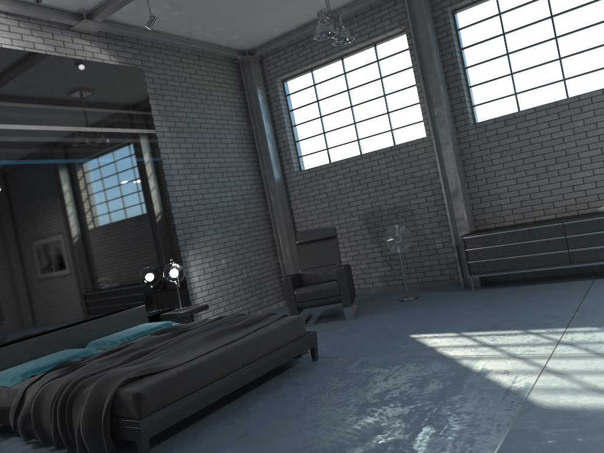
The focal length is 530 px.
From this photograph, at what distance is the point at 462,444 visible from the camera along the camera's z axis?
259 cm

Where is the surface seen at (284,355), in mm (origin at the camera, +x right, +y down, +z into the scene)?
(-145, 1044, 4274)

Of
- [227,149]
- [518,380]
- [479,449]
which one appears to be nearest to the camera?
[479,449]

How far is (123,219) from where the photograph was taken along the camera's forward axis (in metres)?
6.04

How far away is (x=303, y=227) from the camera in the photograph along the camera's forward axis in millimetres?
8344

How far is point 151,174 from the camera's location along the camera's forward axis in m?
6.47

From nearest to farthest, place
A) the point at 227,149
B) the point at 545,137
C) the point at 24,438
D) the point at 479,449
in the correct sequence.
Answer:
the point at 479,449
the point at 24,438
the point at 545,137
the point at 227,149

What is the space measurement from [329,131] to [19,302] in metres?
4.87

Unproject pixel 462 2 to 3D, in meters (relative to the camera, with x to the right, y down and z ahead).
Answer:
(2.00, -2.78, 6.58)

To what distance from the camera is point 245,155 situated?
8.18 meters

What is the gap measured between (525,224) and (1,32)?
6043mm

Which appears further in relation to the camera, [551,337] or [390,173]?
[390,173]

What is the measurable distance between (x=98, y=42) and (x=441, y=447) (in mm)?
5866

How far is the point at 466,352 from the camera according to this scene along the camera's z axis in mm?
4041

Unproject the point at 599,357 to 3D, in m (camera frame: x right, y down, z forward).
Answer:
(1.90, 0.83, 3.38)

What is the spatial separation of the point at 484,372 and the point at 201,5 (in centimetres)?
518

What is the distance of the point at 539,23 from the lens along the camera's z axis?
6.28 metres

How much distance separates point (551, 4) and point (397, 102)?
2175 millimetres

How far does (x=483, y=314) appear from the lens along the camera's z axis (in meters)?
5.15

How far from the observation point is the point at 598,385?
117 inches

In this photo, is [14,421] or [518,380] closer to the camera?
[518,380]

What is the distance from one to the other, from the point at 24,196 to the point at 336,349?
3.36m

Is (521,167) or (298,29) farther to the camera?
(298,29)
